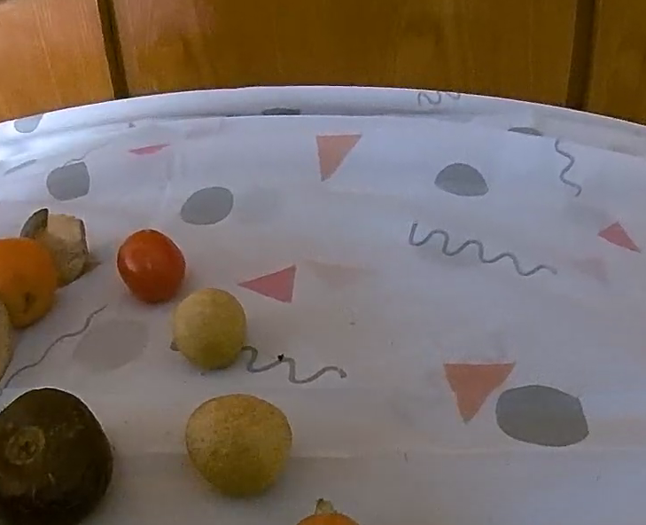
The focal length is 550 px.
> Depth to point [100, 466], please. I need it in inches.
4.9
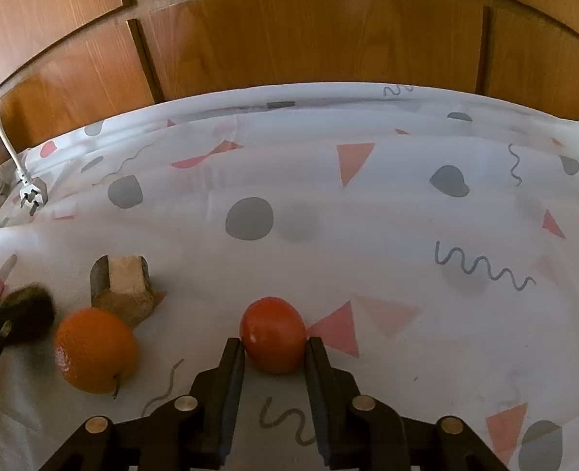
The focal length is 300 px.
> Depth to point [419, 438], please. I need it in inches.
2.4
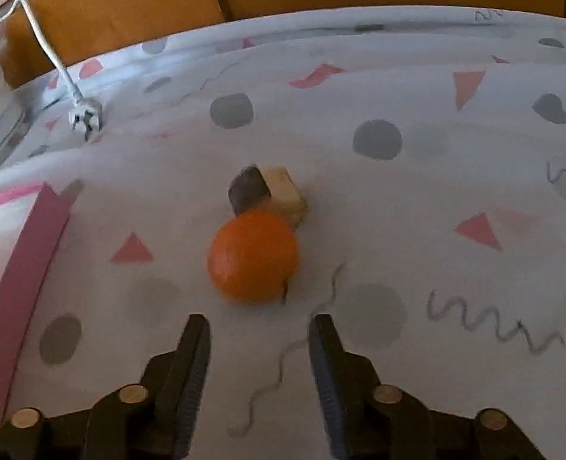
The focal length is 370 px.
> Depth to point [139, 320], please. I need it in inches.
6.4
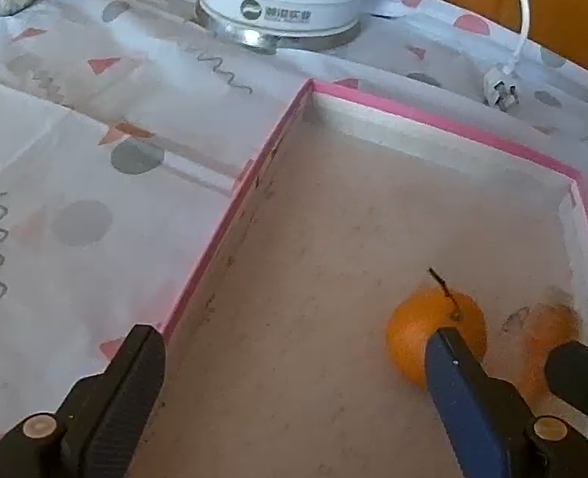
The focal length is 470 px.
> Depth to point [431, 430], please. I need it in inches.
6.7
